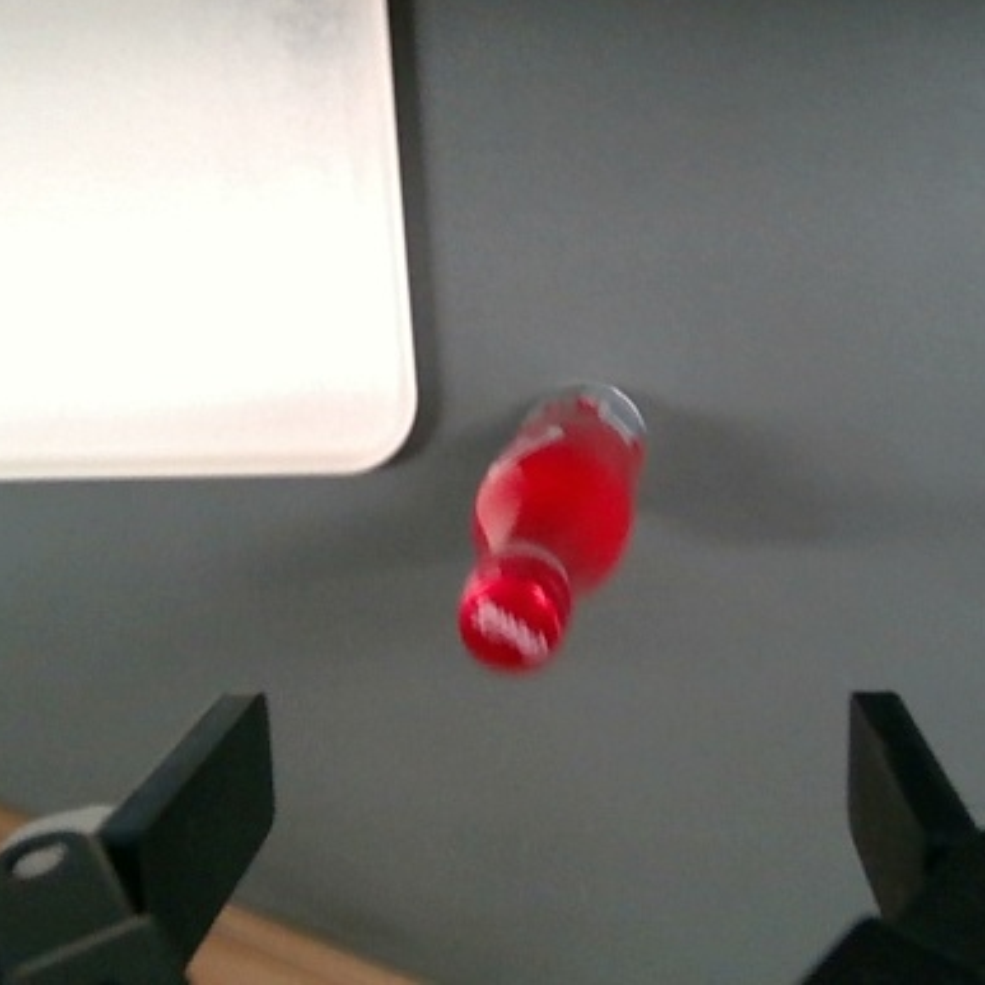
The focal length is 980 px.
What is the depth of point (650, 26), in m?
0.390
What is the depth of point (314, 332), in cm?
41.8
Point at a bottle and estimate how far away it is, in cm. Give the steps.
Pixel: (556, 495)
Edge pixels: (475, 513), (623, 539)
Apparent span = sqrt((623 - 475)^2 + (539 - 513)^2) = 150 px
Real span: about 4.6 cm
Distance from the camera = focal length * real span / apparent span = 980 * 4.6 / 150 = 30.1 cm
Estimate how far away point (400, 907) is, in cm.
47.1
